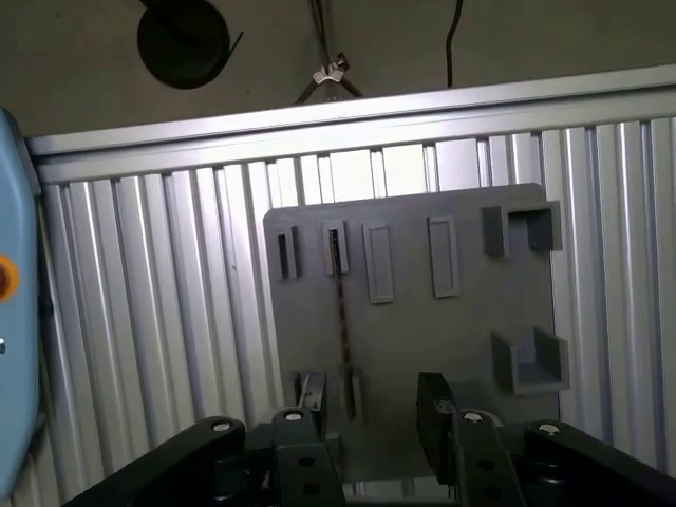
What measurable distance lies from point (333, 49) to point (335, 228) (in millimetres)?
941

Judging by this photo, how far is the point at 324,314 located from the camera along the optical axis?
0.309 meters

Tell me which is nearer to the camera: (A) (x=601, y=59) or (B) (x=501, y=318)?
(B) (x=501, y=318)

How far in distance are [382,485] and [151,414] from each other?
0.626 ft

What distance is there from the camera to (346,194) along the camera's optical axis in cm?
31.0

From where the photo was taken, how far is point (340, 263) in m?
0.289

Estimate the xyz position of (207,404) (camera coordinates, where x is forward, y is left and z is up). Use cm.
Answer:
(32.5, 10.2, -11.4)

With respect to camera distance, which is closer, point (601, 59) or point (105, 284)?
point (105, 284)

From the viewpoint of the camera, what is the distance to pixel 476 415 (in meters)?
0.108

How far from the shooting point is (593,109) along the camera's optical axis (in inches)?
11.93

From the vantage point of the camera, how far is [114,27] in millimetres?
1094

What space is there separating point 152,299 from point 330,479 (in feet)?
0.907

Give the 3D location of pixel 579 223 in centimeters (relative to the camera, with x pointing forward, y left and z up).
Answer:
(30.9, -17.9, 2.6)

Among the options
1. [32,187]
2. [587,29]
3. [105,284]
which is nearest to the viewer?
[32,187]

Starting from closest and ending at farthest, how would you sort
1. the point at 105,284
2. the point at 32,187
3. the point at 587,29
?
the point at 32,187, the point at 105,284, the point at 587,29

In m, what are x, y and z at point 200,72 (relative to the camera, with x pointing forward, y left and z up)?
(1.080, 0.361, 0.484)

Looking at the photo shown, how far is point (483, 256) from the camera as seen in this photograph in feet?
0.997

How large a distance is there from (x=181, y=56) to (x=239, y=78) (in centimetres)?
15.6

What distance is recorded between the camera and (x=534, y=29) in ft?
3.443

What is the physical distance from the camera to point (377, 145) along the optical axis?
0.307m

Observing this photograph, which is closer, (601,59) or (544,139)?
(544,139)

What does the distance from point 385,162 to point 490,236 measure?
0.092 meters

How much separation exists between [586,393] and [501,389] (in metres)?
0.070
